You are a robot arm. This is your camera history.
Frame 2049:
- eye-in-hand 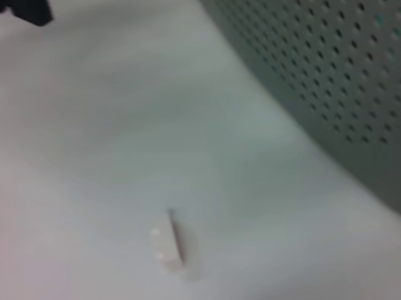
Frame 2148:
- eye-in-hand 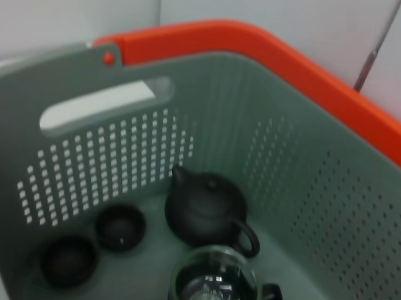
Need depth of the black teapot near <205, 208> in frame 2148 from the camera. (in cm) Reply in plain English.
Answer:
Its depth is about 40.5 cm.
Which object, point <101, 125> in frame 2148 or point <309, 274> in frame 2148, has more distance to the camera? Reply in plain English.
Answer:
Point <309, 274> in frame 2148 is farther.
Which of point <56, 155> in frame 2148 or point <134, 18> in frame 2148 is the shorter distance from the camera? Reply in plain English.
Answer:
Point <56, 155> in frame 2148 is nearer the lens.
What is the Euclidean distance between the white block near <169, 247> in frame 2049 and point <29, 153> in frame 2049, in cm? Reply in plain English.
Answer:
13.5 cm or so.
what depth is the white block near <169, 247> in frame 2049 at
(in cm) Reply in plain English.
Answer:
26.4 cm.
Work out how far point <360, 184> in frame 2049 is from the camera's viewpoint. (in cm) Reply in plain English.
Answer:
I'd say 26.7 cm.
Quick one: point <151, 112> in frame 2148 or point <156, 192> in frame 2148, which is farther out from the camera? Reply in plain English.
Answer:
Probably point <156, 192> in frame 2148.
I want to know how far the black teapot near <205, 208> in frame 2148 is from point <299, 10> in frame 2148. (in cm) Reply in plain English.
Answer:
My estimate is 20.2 cm.
